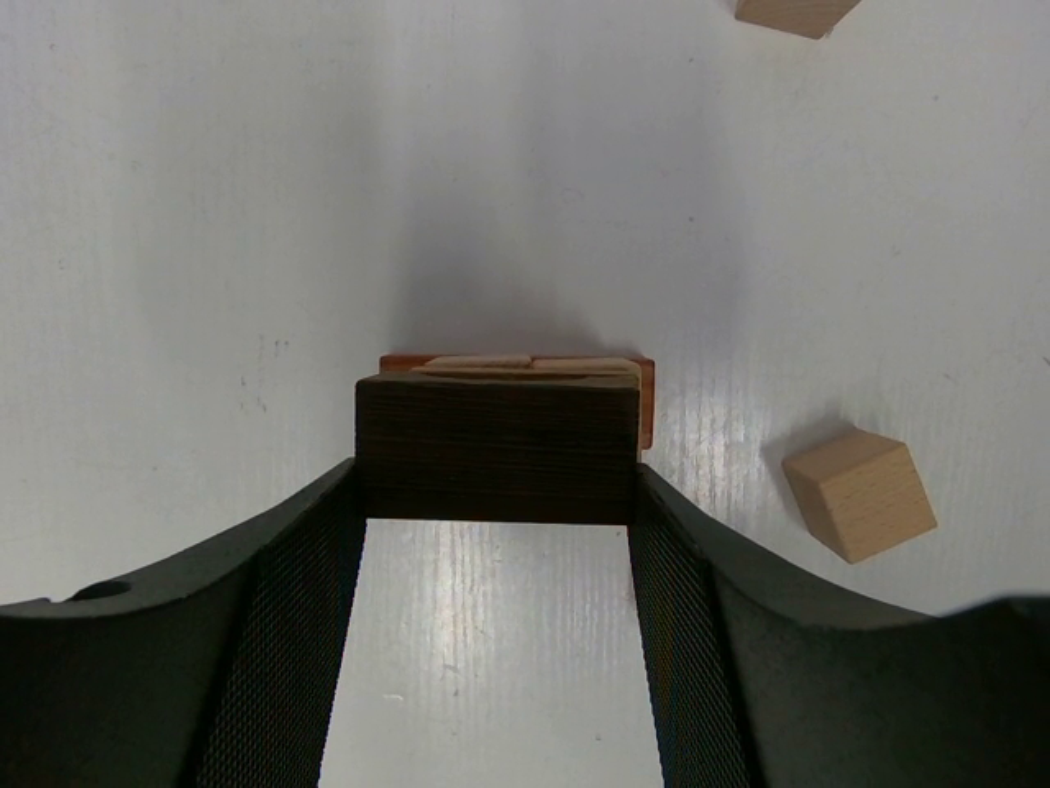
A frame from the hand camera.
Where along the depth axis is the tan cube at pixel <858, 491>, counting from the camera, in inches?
Approximately 7.7 inches.
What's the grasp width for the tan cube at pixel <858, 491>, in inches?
Best guess: 1.5 inches.
